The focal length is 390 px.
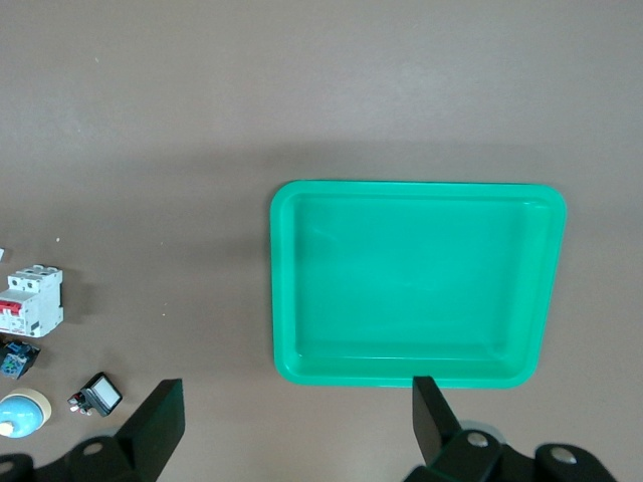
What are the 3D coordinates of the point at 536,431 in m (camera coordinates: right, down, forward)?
(0.301, 0.268, 0.546)

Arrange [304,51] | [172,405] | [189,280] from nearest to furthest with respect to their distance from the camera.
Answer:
1. [172,405]
2. [304,51]
3. [189,280]

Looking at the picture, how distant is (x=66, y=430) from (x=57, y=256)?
27.3 cm

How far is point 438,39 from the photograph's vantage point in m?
0.407

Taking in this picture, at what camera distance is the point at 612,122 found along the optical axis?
0.426m

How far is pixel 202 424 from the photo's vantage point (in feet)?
1.822

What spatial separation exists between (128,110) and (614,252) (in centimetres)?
59.7

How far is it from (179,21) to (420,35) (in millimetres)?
255

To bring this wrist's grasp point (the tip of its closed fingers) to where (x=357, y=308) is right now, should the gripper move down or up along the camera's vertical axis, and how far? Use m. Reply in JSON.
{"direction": "down", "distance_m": 0.025}

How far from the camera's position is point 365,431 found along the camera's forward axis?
55.2 centimetres

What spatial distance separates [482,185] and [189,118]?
1.102ft

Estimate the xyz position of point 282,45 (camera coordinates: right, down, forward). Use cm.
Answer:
(-4.4, -21.0, 41.2)

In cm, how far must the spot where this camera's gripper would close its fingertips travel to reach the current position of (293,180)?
31.8

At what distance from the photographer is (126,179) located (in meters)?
0.456

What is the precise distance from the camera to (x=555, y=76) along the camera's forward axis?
1.359 ft

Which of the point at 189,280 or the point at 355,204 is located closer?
the point at 355,204

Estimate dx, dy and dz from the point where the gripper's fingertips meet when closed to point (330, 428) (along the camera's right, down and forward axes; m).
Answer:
(0.019, 0.205, 0.388)

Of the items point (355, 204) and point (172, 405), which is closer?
point (172, 405)

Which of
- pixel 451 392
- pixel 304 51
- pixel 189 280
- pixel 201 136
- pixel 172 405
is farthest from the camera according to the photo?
pixel 451 392

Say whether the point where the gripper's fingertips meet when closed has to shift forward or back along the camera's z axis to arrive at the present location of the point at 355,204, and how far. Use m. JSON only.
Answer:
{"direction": "forward", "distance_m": 0.295}

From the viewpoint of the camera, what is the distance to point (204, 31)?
1.343 feet

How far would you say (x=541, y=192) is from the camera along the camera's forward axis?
42.4 cm

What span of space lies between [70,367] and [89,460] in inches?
21.14

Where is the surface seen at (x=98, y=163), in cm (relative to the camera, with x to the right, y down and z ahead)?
(-26.3, -9.3, 45.2)

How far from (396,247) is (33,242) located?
45.1 centimetres

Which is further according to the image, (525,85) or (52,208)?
(52,208)

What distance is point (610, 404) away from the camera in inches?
20.89
